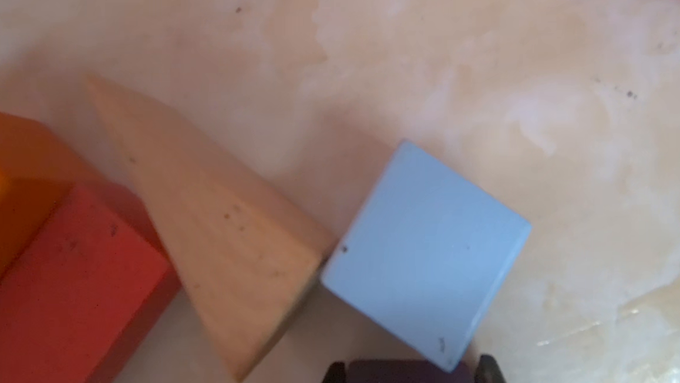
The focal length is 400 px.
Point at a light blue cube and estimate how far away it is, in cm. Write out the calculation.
Location: (431, 244)
Edges: (384, 326), (472, 183)
Apparent span = √((472 − 384)² + (326 − 183)²) = 168 px
Actual span ≈ 3.0 cm
Distance from the camera = focal length × actual span / apparent span = 400 × 3.0 / 168 = 7.1 cm
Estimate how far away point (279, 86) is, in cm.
10.8
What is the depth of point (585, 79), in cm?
10.6
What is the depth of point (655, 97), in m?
0.11
